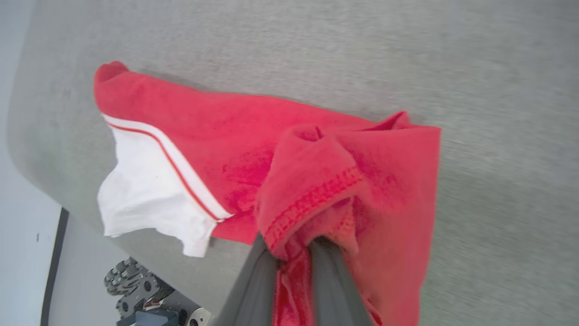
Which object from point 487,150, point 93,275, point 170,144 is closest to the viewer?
point 487,150

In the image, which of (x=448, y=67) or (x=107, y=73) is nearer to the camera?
(x=448, y=67)

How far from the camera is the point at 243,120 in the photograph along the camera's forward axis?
0.17m

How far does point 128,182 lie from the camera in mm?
206

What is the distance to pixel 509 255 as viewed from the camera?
126 millimetres

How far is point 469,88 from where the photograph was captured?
137mm

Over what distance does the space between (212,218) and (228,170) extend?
0.04 meters

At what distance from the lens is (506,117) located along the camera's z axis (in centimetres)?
13.0

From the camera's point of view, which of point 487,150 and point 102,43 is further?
point 102,43

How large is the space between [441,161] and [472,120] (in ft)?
0.10

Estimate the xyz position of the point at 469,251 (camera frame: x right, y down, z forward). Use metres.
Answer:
(0.112, 0.056, 0.133)

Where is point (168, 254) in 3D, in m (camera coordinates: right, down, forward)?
(-0.129, 0.100, 0.234)

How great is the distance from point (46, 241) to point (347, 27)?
1168 mm

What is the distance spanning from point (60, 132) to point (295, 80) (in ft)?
1.22

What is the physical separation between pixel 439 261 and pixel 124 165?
0.27 metres

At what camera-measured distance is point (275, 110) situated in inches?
6.58

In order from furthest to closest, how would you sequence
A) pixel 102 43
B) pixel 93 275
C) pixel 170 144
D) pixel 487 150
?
pixel 93 275
pixel 102 43
pixel 170 144
pixel 487 150

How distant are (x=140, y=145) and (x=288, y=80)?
0.15 metres

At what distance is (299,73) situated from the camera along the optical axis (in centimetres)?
17.4

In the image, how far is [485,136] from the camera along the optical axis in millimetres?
133

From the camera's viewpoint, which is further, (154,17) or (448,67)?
(154,17)

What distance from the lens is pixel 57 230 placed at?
0.79m

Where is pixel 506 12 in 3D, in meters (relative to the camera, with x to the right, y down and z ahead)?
(0.140, -0.096, 0.133)
